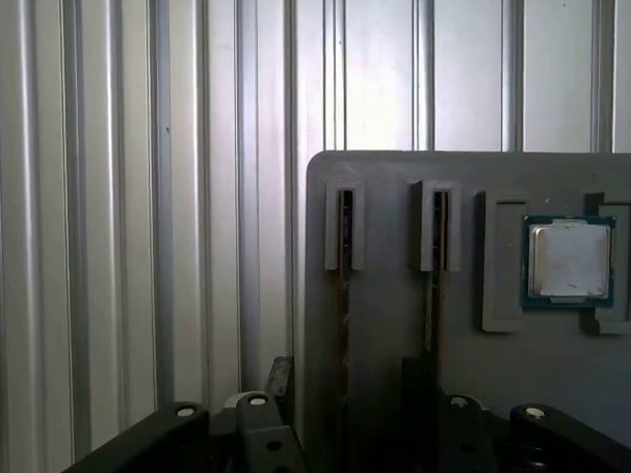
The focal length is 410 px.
**Question:** Estimate how far from the lens the spot at column 430, row 315 is. (Unit: cm)
**Answer:** 17.3

**Question:** What's the depth to the ram at column 343, row 300 (cm)?
**Answer:** 17.5

**Question:** Find the distance between the square silver CPU chip at column 569, row 261 and the camera. (Unit: cm)
**Answer:** 16.1

**Question:** In three-dimensional space, how far apart are the grey holder block at column 387, row 186 and the square silver CPU chip at column 569, row 261 (cm)?
**Answer:** 7.8

**Question:** I'd like the distance from the camera to the grey holder block at column 387, row 186. (Unit: cm)
**Answer:** 17.5

**Question:** What is the depth value of the spot at column 340, row 125 (cm)?
**Answer:** 18.2

